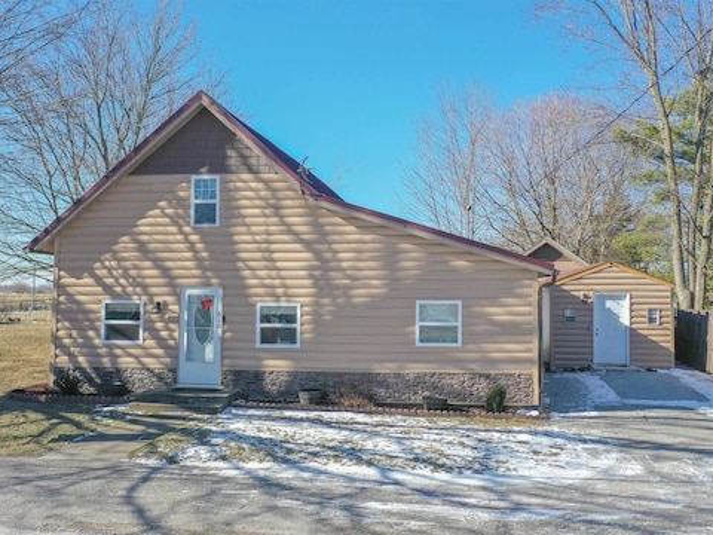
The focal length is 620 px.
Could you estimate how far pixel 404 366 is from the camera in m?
11.6

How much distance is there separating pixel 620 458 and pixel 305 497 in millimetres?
4194

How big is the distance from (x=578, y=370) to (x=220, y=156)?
1130 cm

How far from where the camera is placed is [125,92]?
2037cm

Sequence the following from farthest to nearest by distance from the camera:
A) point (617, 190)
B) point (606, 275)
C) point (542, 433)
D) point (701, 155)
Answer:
1. point (617, 190)
2. point (701, 155)
3. point (606, 275)
4. point (542, 433)

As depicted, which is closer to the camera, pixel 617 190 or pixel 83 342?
pixel 83 342

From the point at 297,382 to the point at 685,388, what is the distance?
28.4ft

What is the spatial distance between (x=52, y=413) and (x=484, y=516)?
7934 millimetres

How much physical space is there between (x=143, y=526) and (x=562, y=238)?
91.9ft

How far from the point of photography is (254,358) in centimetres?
1206

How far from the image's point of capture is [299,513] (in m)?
5.85

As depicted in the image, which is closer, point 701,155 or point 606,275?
point 606,275

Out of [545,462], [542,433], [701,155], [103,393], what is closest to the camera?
[545,462]

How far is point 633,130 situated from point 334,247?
60.4 feet

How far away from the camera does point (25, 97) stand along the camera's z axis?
11160 mm

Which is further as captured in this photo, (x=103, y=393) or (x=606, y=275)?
(x=606, y=275)

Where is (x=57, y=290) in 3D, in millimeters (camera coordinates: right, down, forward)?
(-5992, 463, 12745)

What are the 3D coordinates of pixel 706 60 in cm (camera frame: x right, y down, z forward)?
(1208, -716, 2064)

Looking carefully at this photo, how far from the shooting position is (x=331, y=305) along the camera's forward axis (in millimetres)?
11844

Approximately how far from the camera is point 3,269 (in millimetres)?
18759

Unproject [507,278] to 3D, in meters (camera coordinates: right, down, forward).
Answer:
(2.80, 0.21, 11.29)

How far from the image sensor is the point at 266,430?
30.8 ft

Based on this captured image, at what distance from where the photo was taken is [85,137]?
64.8 ft
